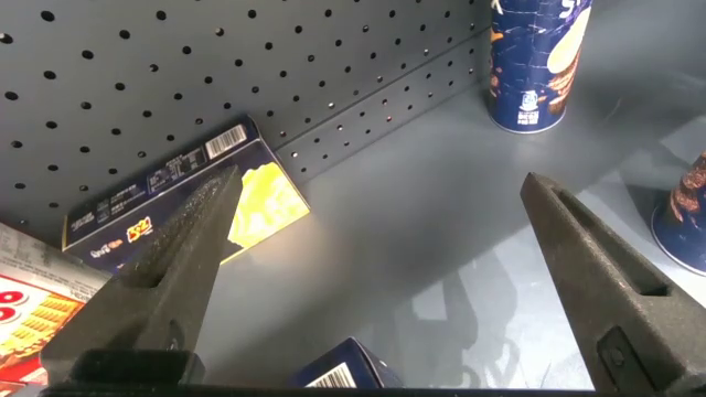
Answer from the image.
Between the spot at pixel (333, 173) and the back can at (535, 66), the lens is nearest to the back can at (535, 66).
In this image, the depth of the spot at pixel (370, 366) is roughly 15.8 cm.
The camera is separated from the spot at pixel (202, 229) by 9.2 cm.
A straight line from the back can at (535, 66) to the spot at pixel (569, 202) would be 21.4 cm long.
